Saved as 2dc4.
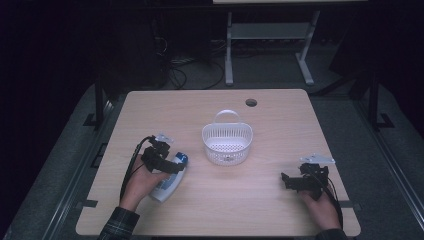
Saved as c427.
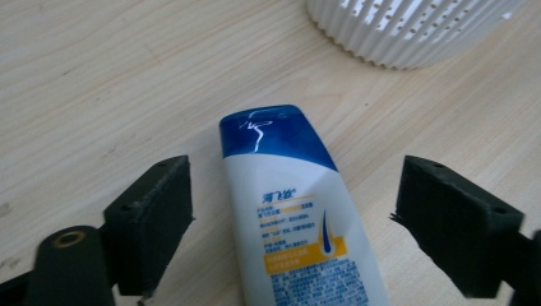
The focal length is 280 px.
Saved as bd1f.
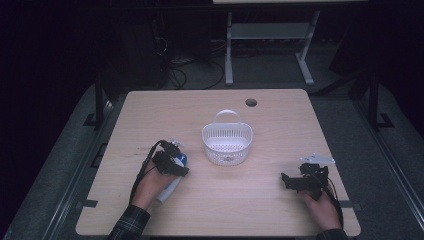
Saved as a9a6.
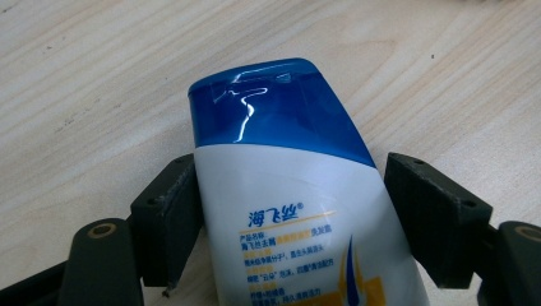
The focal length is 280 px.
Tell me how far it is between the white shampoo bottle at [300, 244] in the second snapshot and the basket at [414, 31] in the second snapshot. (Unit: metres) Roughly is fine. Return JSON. {"result_m": 0.12}
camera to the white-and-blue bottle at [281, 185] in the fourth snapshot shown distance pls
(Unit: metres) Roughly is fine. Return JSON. {"result_m": 0.07}
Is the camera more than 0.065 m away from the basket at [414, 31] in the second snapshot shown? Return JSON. {"result": true}
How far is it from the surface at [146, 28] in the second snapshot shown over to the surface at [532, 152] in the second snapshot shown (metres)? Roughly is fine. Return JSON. {"result_m": 0.26}
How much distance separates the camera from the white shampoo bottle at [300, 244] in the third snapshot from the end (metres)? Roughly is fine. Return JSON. {"result_m": 0.11}
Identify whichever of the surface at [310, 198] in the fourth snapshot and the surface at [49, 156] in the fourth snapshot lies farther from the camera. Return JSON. {"result": "surface at [49, 156] in the fourth snapshot"}
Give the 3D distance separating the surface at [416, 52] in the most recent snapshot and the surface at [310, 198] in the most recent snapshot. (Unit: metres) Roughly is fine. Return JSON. {"result_m": 0.09}
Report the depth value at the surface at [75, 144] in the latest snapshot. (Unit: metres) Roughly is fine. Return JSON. {"result_m": 0.11}
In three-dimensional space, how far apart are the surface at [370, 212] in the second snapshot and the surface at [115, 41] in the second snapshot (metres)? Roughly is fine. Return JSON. {"result_m": 0.19}
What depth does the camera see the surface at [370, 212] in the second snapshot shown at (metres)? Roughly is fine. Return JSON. {"result_m": 0.15}
